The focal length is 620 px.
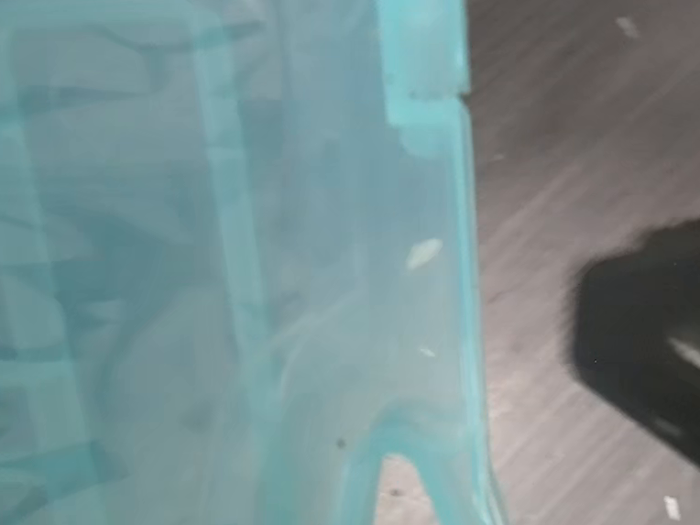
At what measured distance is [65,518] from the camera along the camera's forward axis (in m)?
0.135

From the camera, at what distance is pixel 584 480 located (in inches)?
6.59

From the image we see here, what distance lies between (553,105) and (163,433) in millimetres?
119

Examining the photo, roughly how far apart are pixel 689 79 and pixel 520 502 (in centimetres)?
12.6

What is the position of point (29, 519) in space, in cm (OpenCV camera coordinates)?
(-6.1, 4.8, 13.4)

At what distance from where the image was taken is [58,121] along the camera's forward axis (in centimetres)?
13.3

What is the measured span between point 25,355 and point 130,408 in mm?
20

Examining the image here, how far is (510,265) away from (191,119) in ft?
0.261

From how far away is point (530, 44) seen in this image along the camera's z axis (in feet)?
0.513

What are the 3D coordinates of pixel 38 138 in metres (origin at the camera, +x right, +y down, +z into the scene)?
(-0.055, -0.020, 0.133)

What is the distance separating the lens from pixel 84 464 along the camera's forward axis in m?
0.136

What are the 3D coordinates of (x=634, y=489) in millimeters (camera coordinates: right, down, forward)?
(88, 66, 172)

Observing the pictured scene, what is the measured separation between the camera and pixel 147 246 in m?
0.137

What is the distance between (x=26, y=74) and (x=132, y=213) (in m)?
0.027

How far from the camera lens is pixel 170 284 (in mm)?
138

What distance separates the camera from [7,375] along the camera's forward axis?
0.435 ft

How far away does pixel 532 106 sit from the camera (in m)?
0.157
